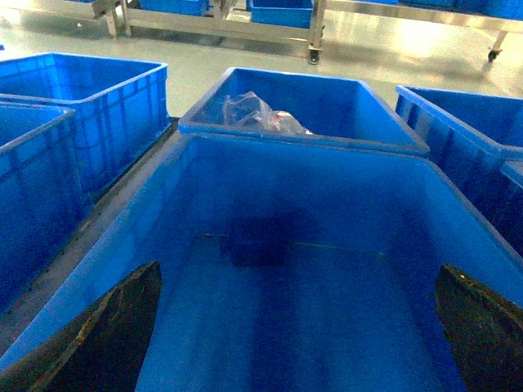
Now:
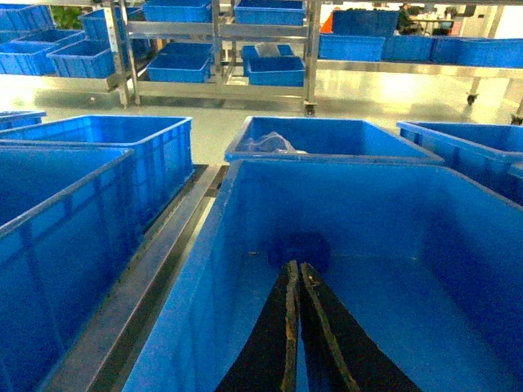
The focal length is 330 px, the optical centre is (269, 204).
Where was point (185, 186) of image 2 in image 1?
[157, 143]
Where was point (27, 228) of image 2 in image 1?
out of view
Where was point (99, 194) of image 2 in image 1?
[19, 168]
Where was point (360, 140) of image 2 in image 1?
[353, 106]
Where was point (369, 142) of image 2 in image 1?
[361, 110]
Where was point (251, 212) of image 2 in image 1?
[205, 192]
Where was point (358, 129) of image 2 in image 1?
[352, 92]
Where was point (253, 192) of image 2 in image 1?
[207, 171]
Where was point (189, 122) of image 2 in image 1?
[164, 70]
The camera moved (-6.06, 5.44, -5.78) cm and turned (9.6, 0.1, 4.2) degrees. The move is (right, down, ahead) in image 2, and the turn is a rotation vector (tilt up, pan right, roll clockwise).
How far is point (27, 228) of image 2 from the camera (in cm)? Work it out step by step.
Same point in image 1: out of view, so can't triangulate
Estimated depth ≈ 28.5 cm
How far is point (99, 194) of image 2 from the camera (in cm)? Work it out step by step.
Same point in image 1: (19, 168)
Lens distortion: small
With the camera's turn undone = (19, 168) rotated by (-9.6, -0.1, -4.2) degrees = (18, 242)
Parallax in x = 18 - 99 = -81 px
Pixels from centre = 18 - 269 = -251 px
Depth = (focal length × move right - pixels from centre × move ahead) / parallax = (330 × (-6.06) - (-251) × (-5.78)) / (-81) = (-1999.8 - 1450.78) / (-81) = -3450.58 / (-81) = 42.6 cm
